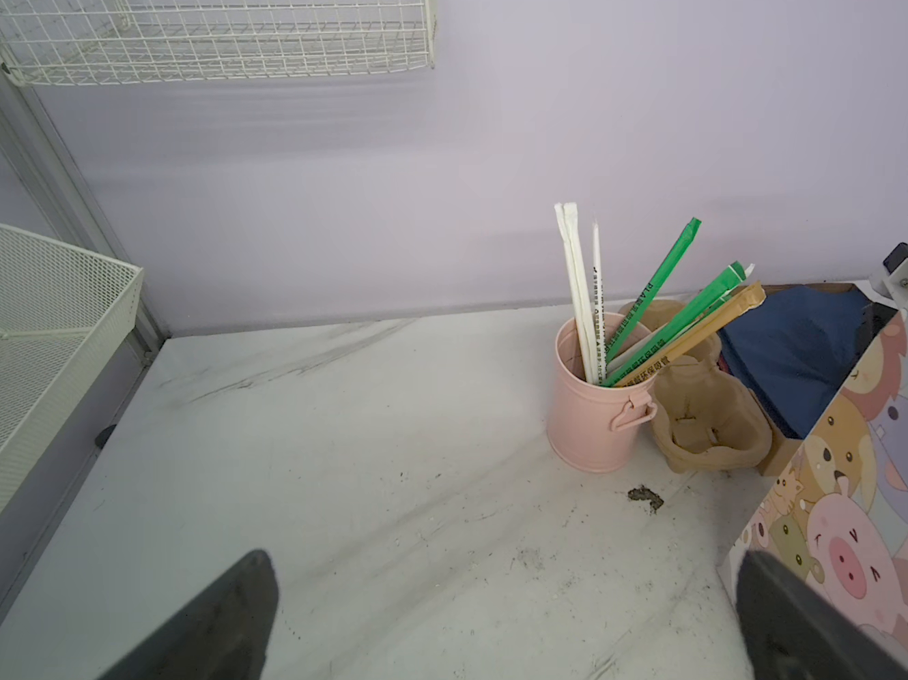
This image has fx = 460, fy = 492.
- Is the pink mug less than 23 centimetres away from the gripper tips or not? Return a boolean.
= False
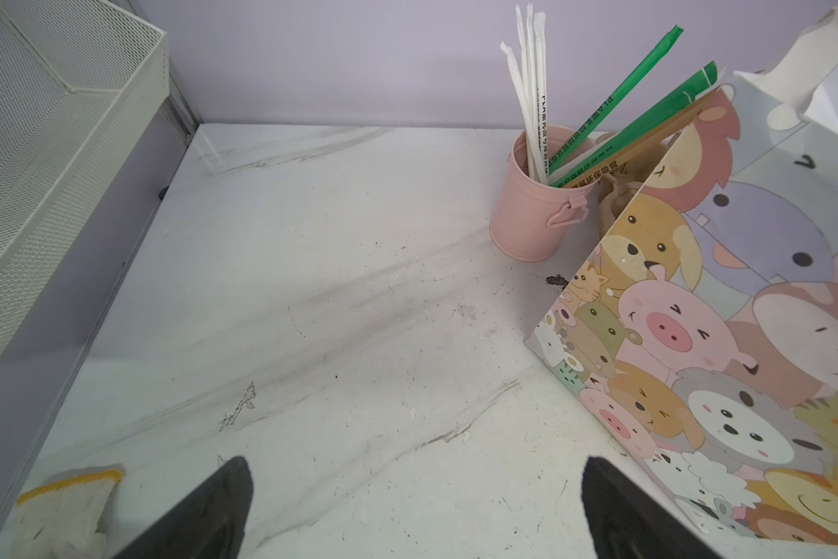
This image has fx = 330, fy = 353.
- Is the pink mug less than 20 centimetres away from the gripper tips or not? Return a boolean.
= False
